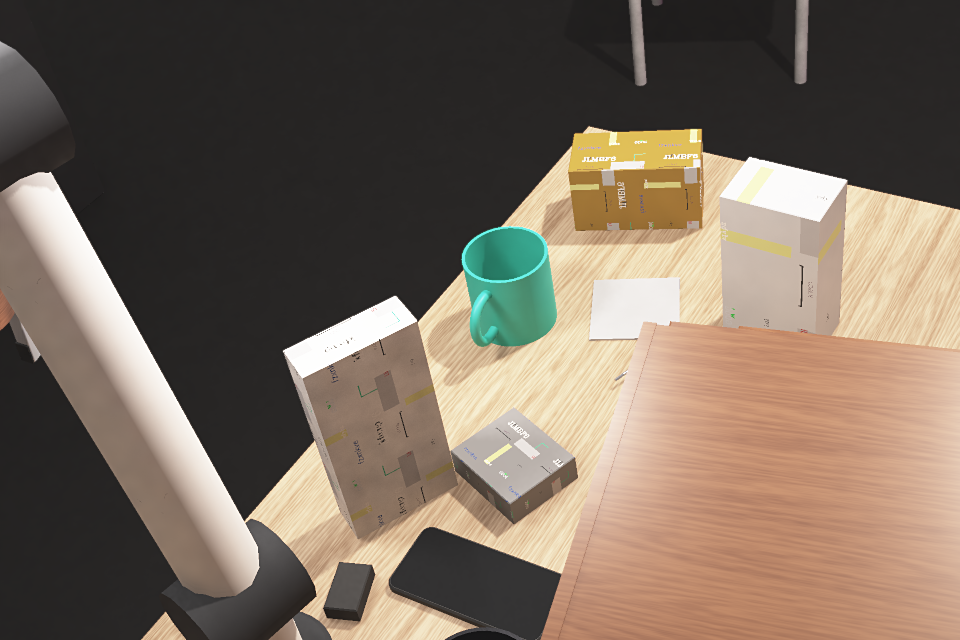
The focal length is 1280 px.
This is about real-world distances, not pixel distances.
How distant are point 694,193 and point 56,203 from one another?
2.435 feet

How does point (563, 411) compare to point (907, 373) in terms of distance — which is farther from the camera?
point (563, 411)

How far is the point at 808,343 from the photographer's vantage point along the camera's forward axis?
1.732ft

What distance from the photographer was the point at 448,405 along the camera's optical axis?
1213 millimetres

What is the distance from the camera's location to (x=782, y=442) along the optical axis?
492 millimetres

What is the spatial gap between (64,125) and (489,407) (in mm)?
574

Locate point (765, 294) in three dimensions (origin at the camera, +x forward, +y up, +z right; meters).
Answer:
(1.158, 0.023, 0.258)

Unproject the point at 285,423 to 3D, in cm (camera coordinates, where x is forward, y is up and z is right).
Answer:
(246.3, -19.9, -37.5)

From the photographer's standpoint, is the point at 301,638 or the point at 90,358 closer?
the point at 90,358

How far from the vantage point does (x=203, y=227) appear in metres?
2.968

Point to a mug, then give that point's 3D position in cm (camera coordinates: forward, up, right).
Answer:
(511,300), at (121.7, 1.9, 3.0)

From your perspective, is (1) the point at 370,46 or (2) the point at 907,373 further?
(1) the point at 370,46

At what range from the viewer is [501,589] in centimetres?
104.1

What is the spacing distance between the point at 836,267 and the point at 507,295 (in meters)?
0.302

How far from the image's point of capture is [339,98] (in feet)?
10.795

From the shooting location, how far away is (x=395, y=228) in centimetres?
285.8

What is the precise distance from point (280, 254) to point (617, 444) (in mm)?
2408

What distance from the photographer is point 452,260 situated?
274.7cm
